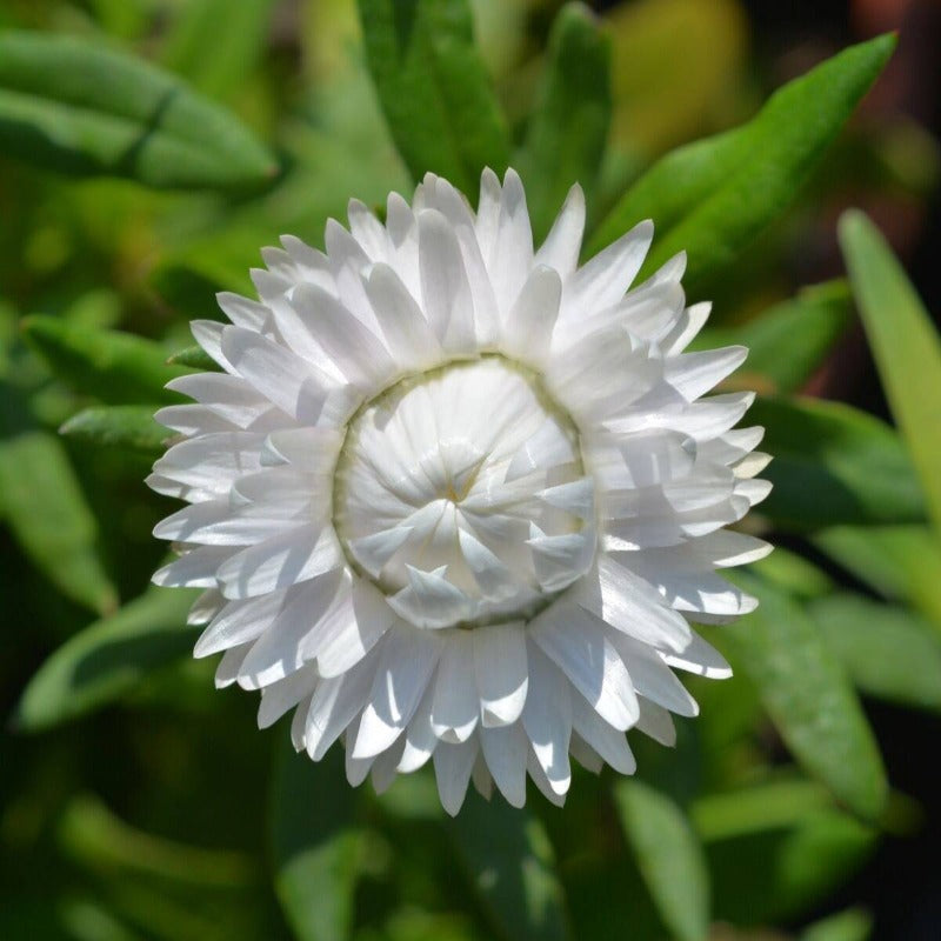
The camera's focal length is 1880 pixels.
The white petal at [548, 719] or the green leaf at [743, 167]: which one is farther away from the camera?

I think the green leaf.

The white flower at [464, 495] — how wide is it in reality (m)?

I'd estimate 0.049 metres.

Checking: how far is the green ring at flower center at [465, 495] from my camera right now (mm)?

About 148 millimetres from the camera.

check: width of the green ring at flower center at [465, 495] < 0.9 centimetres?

no

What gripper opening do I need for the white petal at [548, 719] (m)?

It measures about 0.004 metres.

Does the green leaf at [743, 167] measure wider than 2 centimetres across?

no

